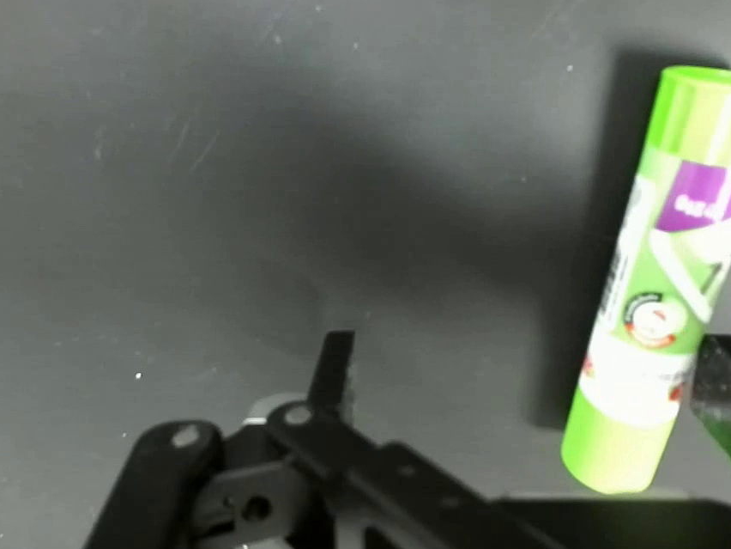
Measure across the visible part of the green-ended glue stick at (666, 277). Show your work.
Actual size ≈ 2.5 cm
Endpoints: (613, 258), (716, 296)
Apparent size = √((716 − 613)² + (296 − 258)²) = 110 px
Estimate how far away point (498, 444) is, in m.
0.193
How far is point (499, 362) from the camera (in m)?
0.180
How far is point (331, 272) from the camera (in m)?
0.164
